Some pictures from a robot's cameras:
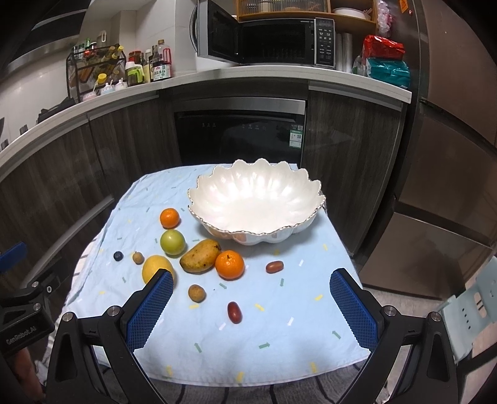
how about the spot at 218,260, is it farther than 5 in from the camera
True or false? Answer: True
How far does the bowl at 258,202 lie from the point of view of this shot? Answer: Approx. 18 in
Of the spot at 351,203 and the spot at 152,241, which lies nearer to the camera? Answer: The spot at 152,241
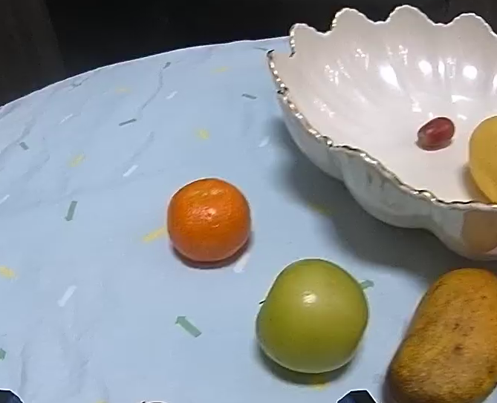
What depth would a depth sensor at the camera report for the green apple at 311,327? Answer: Approx. 7 in
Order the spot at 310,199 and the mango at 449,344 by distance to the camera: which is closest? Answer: The mango at 449,344
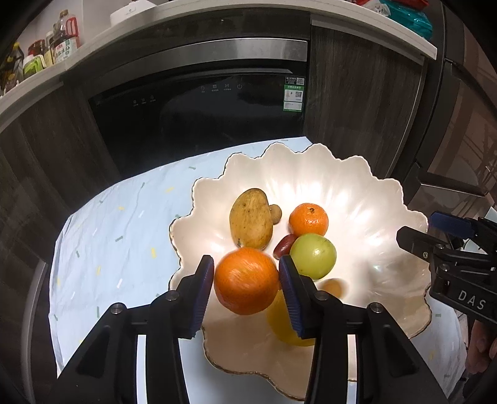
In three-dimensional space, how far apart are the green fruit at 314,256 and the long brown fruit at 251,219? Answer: Approx. 3 in
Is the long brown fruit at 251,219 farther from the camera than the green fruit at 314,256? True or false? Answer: True
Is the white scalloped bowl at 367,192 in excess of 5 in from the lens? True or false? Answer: True
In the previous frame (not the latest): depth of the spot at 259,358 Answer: Approx. 8 in
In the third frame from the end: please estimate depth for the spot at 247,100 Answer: Approx. 23 in
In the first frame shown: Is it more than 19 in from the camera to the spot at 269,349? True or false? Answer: False
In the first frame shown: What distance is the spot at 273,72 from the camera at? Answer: Approx. 19 in
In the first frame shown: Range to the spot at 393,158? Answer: Approx. 19 in
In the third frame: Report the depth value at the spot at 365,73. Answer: Approx. 11 in
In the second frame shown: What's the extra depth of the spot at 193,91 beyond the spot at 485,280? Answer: Approx. 8 in
